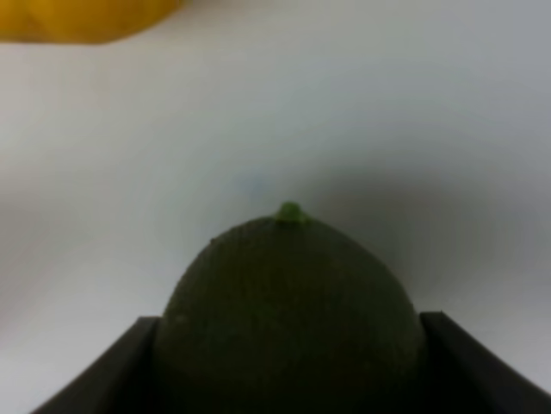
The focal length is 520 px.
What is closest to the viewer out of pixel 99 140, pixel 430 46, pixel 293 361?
pixel 293 361

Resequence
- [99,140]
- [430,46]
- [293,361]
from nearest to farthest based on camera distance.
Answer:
[293,361] < [430,46] < [99,140]

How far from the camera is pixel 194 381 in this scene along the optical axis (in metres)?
0.086

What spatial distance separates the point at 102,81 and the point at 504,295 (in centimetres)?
12.7

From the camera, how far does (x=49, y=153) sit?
155 millimetres

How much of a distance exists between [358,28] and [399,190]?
44 millimetres

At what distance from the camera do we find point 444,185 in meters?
0.140

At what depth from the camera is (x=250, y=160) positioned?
0.146 meters

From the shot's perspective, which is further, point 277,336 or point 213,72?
point 213,72

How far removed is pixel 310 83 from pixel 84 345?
0.365 ft

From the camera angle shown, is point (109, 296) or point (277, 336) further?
point (109, 296)

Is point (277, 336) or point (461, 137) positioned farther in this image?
point (461, 137)

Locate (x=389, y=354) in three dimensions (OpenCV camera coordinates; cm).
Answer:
(1.9, 2.4, 8.9)

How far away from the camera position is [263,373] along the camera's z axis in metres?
0.083

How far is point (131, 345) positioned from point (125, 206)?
0.218ft

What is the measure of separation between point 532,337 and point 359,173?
6.8 centimetres

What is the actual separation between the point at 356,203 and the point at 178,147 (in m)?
0.053

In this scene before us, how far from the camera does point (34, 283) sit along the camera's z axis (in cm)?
16.8

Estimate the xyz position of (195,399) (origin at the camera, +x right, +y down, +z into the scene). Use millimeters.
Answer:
(-13, 31, 85)

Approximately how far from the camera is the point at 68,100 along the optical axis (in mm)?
150

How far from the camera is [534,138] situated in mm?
133

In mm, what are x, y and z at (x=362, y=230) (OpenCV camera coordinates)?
(25, 6, 147)

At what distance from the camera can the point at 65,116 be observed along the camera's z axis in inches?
5.95
